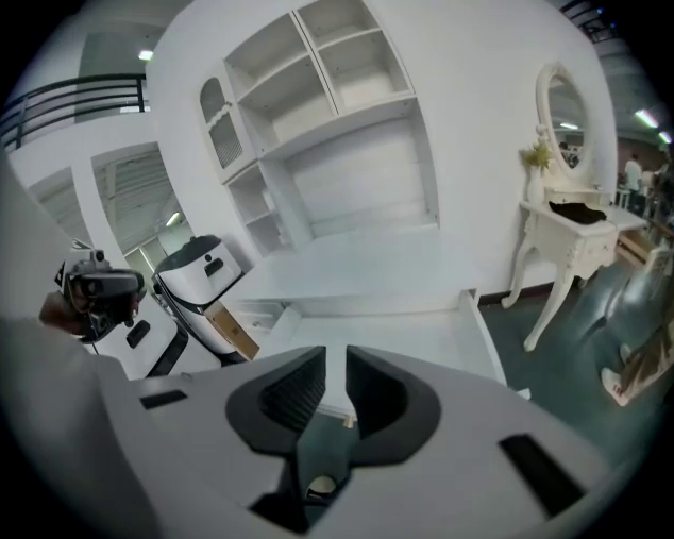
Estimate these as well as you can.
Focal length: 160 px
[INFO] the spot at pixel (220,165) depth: 641 millimeters
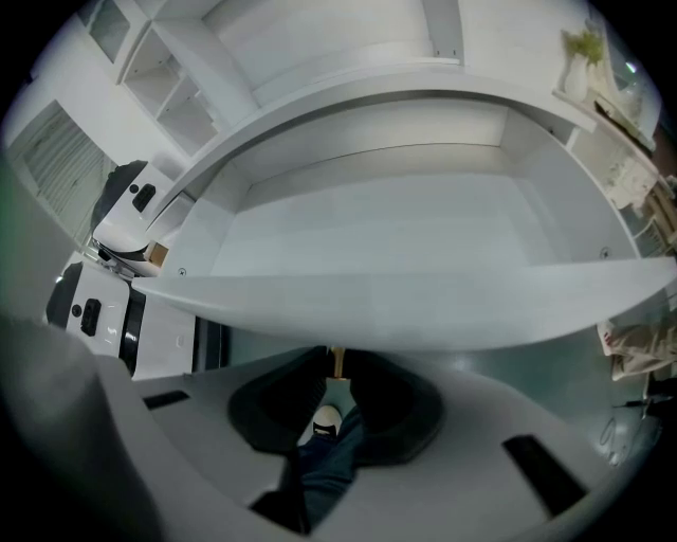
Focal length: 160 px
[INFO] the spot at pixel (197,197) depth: 228 millimeters
